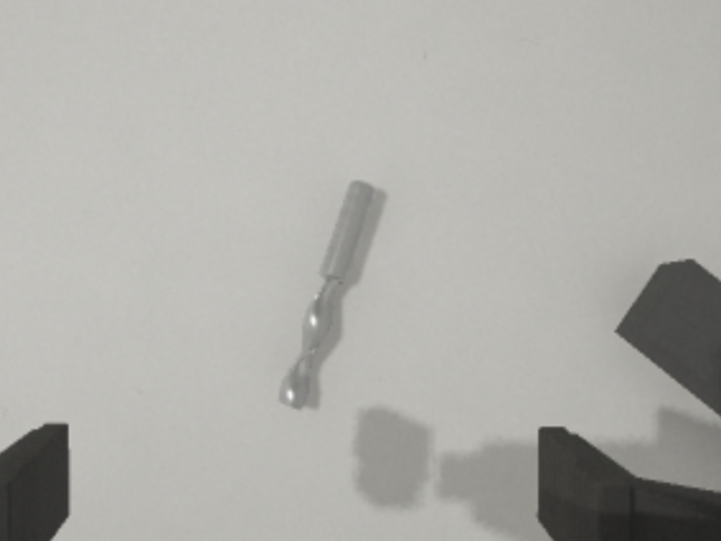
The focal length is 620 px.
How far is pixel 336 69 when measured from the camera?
0.873ft

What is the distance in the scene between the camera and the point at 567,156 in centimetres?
28.1

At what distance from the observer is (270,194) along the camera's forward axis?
0.255 meters

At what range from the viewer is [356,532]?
24.8cm

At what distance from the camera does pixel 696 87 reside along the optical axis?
29.7 centimetres

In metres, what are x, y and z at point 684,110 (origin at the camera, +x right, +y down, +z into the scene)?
(0.146, -0.074, 0.294)

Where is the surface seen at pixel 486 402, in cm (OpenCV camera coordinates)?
(4.9, 5.3, 26.3)

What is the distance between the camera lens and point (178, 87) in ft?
0.827

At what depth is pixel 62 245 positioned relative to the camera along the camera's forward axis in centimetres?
23.7

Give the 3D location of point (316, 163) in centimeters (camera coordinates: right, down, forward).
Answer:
(-1.9, -4.6, 26.0)

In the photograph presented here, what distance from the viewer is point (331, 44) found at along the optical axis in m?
0.267

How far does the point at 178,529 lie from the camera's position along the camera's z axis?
236 millimetres
